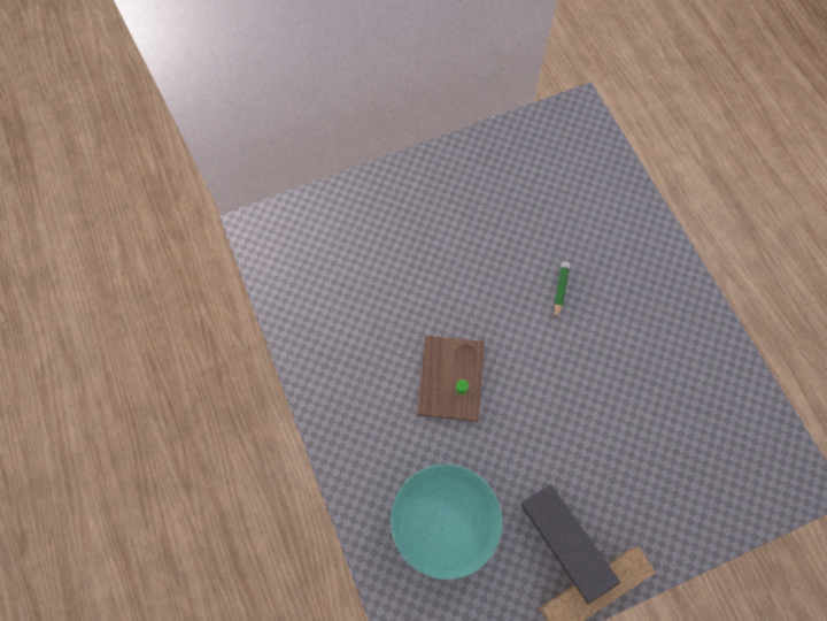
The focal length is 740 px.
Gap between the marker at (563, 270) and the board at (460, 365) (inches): 4 in
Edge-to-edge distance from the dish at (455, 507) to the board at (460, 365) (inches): 3 in
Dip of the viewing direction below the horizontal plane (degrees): 69°
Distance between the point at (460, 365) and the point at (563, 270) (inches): 8 in
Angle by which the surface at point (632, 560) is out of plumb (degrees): 89°
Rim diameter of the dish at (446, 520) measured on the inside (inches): 5 in
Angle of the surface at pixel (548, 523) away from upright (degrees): 77°
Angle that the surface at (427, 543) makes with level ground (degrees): 0°
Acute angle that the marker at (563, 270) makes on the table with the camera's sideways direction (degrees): 77°
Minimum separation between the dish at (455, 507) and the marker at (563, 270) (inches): 10 in
